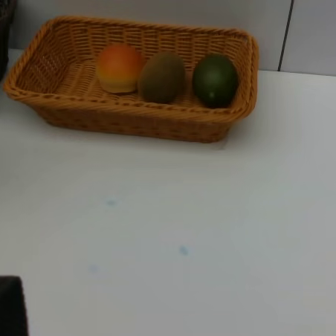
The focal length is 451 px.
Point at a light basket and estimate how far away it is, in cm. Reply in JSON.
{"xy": [130, 123], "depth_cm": 55.0}
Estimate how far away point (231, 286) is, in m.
0.437
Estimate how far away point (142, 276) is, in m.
0.442
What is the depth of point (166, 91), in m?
0.592
